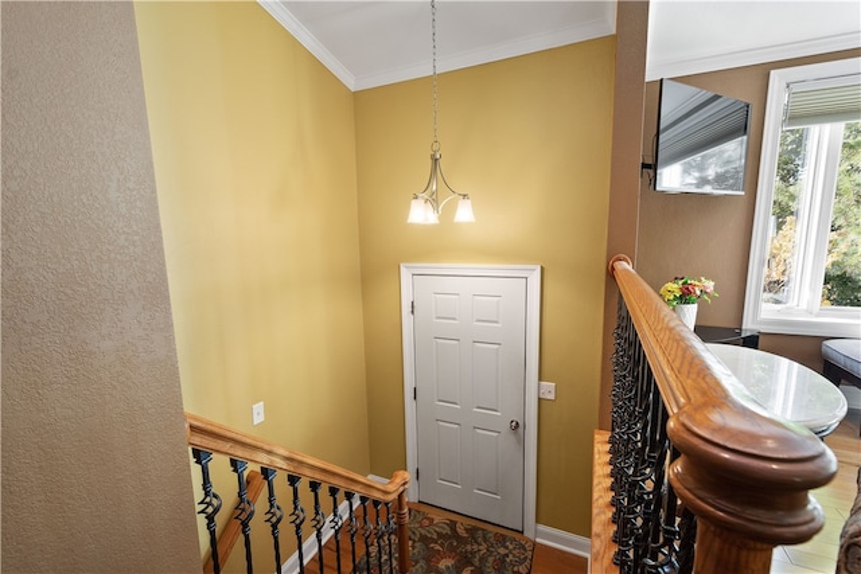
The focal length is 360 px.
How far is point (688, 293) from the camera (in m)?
1.899
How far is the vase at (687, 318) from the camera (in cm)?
187.9
